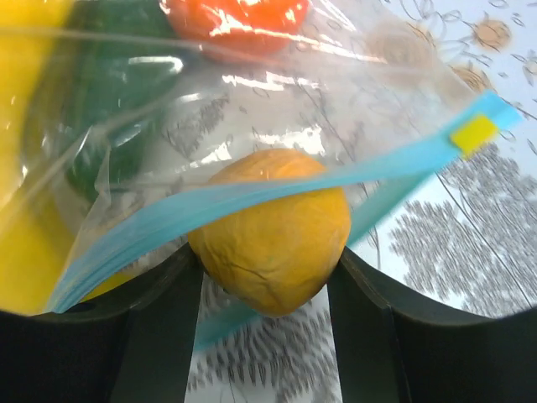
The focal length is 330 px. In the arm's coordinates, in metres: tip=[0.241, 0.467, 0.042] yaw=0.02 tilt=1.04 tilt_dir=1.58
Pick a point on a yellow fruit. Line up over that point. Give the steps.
Yellow fruit: at (273, 252)
Going straight down, the gripper lands at: (265, 247)
Error right in the picture ~ 0.002 m
Error up in the picture ~ -0.003 m
Picture right, in the arm's axes = (cos(yaw), sin(yaw)) = (cos(0.02), sin(0.02)) = (1.000, 0.020)
Picture up, in the arm's axes = (-sin(yaw), cos(yaw)) = (-0.020, 1.000)
Move = error right * picture right + error up * picture up = 0.002 * (1.000, 0.020) + (-0.003) * (-0.020, 1.000) = (0.002, -0.003) m
Target = tip + move = (0.241, 0.467) + (0.002, -0.003) = (0.243, 0.464) m
Length of the move = sqrt(0.002**2 + (-0.003)**2) = 0.004 m
Lined up already (within 0.02 m)? 0.004 < 0.02, so yes
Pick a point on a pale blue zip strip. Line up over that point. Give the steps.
Pale blue zip strip: at (205, 203)
Going straight down, the gripper lands at: (265, 247)
Error right in the picture ~ -0.021 m
Error up in the picture ~ 0.013 m
Picture right, in the arm's axes = (cos(yaw), sin(yaw)) = (cos(0.02), sin(0.02)) = (1.000, 0.020)
Picture up, in the arm's axes = (-sin(yaw), cos(yaw)) = (-0.020, 1.000)
Move = error right * picture right + error up * picture up = -0.021 * (1.000, 0.020) + 0.013 * (-0.020, 1.000) = (-0.021, 0.013) m
Target = tip + move = (0.241, 0.467) + (-0.021, 0.013) = (0.220, 0.480) m
Length of the move = sqrt((-0.021)**2 + 0.013**2) = 0.025 m
Lined up already (within 0.02 m)? 0.025 >= 0.02, so no
